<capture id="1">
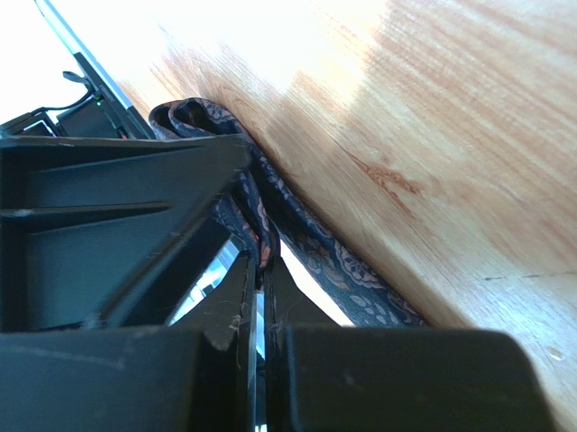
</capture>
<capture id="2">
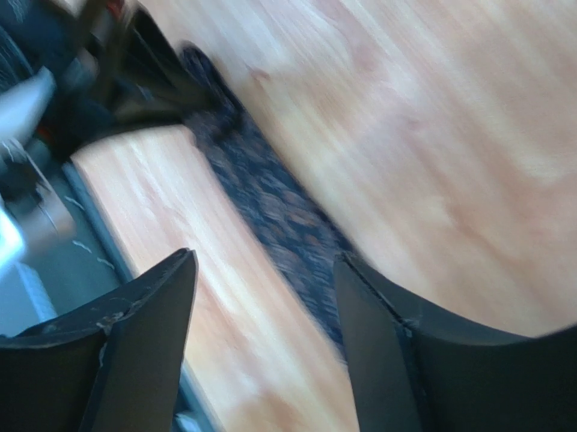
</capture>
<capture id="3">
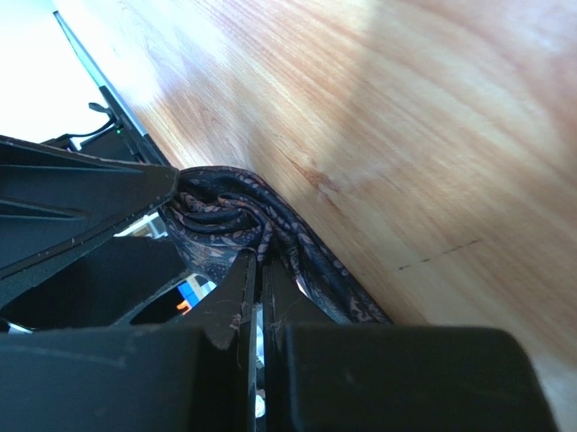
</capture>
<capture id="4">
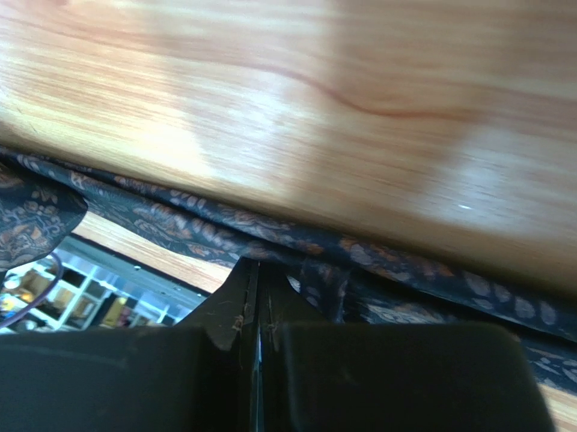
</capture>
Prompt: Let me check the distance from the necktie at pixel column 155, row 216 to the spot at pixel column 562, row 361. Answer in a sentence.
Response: The distance is about 12.1 cm.

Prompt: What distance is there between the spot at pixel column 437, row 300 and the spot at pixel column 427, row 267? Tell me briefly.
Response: Somewhere around 1.3 cm.

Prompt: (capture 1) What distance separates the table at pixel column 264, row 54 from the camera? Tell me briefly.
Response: Depth: 11.2 cm.

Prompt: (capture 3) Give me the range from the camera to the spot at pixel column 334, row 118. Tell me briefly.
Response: Roughly 8.5 cm from the viewpoint.

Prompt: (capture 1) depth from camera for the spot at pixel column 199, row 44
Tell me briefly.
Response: Depth: 14.8 cm.

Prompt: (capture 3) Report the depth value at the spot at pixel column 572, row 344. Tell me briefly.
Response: Around 6.3 cm.

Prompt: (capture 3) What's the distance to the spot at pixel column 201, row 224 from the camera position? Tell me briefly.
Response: 14.9 cm.

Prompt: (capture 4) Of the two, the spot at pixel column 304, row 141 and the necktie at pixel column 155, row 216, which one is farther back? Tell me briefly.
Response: The necktie at pixel column 155, row 216, by depth.

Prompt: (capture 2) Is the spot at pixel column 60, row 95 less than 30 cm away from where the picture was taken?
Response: yes

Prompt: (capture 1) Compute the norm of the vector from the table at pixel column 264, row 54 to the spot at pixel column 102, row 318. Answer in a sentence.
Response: It comes to 8.9 cm.

